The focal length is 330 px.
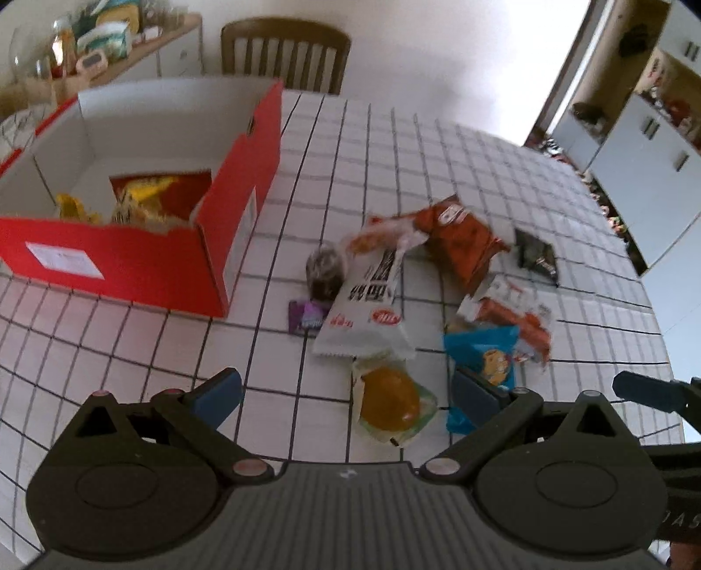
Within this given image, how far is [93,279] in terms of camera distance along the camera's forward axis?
0.20 m

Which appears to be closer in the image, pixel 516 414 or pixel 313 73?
pixel 516 414

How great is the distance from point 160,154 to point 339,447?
0.37 metres

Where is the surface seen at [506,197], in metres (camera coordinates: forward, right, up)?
(0.388, 0.213, 0.127)

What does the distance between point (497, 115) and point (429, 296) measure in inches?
43.86

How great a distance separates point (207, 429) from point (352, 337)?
5.99 inches

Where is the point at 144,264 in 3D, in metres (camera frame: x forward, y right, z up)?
(0.177, -0.126, 0.018)

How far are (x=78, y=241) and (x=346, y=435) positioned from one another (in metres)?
0.22

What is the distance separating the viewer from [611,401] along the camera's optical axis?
244 millimetres

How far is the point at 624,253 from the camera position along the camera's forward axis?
391 mm

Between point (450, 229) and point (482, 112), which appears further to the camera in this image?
point (482, 112)

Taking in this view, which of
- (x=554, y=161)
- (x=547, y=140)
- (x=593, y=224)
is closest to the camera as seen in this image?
(x=593, y=224)

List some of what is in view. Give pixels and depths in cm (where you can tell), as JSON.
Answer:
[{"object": "clear-wrapped orange bun", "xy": [390, 401]}, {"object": "open red box", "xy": [132, 259], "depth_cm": 17.3}, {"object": "dark round snack", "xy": [324, 272], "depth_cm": 23.8}, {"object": "small purple packet", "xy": [307, 316], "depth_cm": 24.0}, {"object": "checked tablecloth", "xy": [132, 351], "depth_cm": 20.7}, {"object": "white printed packet", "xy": [368, 307], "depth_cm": 22.0}]

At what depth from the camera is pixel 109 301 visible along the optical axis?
22.3 cm

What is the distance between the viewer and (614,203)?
1663 millimetres

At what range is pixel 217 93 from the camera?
269mm

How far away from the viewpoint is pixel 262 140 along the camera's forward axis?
247 mm

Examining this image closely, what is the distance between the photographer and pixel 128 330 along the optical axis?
21.5 centimetres
